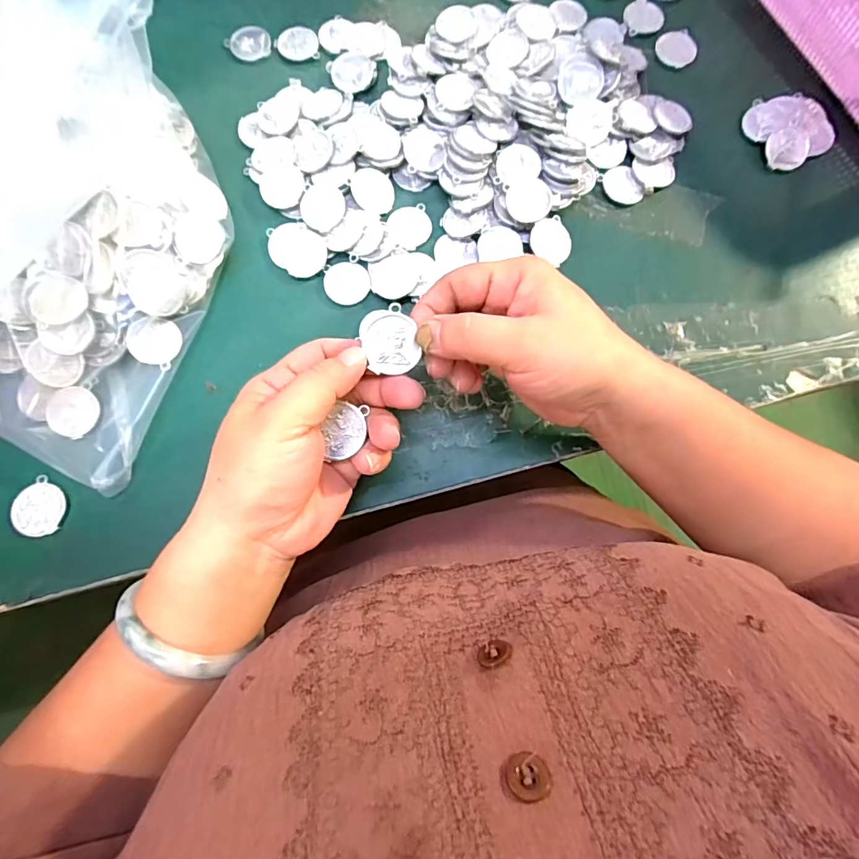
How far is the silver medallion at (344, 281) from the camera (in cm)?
30.7
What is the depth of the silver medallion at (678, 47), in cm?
35.1
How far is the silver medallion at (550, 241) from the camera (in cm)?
31.2
